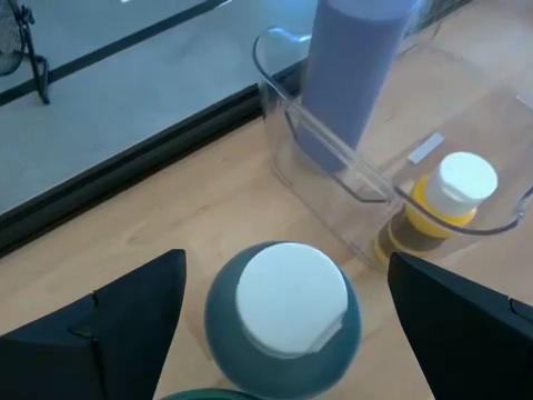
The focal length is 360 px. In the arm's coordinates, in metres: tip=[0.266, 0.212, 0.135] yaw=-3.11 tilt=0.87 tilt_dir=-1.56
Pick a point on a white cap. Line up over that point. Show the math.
White cap: pixel (282, 306)
Going straight down, the gripper lands at: (286, 266)
Offset right in the image ≈ -0.003 m
Offset up in the image ≈ -0.017 m
Image right, in the arm's axes = (cos(yaw), sin(yaw)) = (cos(-3.11), sin(-3.11)) = (-1.000, -0.032)
Image up, in the arm's axes = (-sin(yaw), cos(yaw)) = (0.032, -1.000)
Move = offset right · image right + offset up · image up = -0.003 · (-1.000, -0.032) + (-0.017) · (0.032, -1.000) = (0.002, 0.017) m
New position = tip + move = (0.266, 0.212) + (0.002, 0.017) = (0.268, 0.229) m
Length of the move = √(0.002² + 0.017²) = 0.017 m
Already lined up (within 0.02 m)? 0.017 < 0.02, so yes
